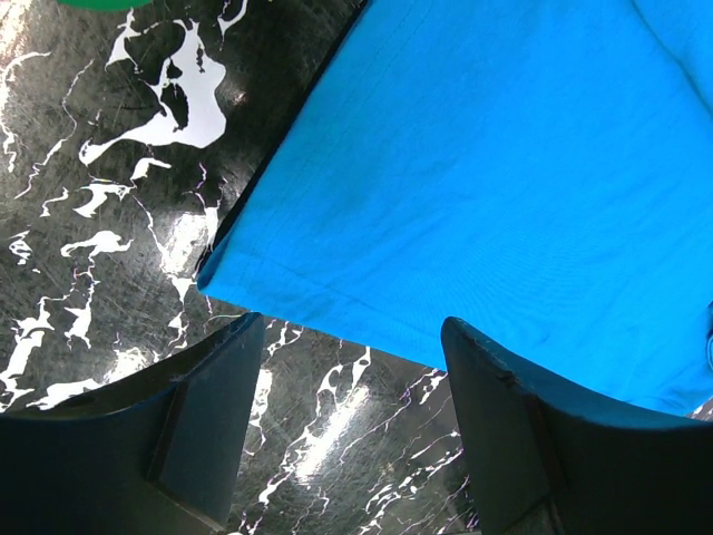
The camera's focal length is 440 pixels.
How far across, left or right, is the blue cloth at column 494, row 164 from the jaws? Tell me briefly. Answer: 6.7 centimeters to the right.
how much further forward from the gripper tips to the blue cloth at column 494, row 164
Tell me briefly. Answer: Around 9.4 centimeters to go.
